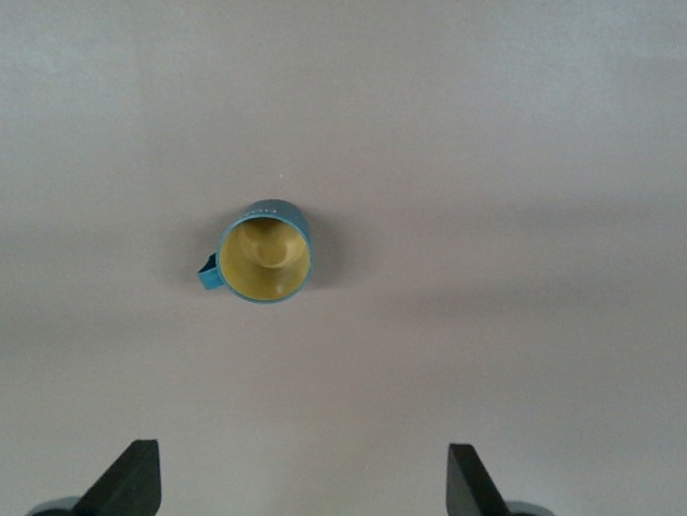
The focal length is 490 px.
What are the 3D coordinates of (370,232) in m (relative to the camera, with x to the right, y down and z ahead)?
(0.029, -0.026, 0.522)

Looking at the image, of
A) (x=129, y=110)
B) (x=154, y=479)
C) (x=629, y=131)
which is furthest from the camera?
(x=629, y=131)

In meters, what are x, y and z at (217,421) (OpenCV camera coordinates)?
(-0.151, 0.196, 0.578)

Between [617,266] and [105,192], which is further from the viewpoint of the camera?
[617,266]

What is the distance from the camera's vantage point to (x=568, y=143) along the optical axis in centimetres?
50.7

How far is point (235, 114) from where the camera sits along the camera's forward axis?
1.575 ft

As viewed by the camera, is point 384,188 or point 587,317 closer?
point 384,188

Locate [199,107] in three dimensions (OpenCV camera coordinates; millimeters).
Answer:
(-139, -145, 476)

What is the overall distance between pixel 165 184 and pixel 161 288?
0.113 m

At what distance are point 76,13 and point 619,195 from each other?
1.852 ft

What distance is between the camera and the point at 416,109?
1.602 feet

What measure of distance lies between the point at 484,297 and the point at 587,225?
13.4cm

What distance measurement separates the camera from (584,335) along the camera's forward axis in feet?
1.876

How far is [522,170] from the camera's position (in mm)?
512

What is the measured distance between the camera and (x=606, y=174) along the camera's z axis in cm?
51.8

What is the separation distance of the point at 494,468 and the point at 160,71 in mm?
599

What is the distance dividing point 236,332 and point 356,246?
6.54 inches

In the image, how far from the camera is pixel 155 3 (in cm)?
44.9

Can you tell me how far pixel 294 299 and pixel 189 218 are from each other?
0.461 feet

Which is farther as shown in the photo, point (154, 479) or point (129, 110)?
point (129, 110)

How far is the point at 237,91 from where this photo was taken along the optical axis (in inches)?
18.67

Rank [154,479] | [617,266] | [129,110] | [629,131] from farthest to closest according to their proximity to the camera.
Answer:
[617,266]
[629,131]
[129,110]
[154,479]

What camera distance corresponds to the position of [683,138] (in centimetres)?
51.2
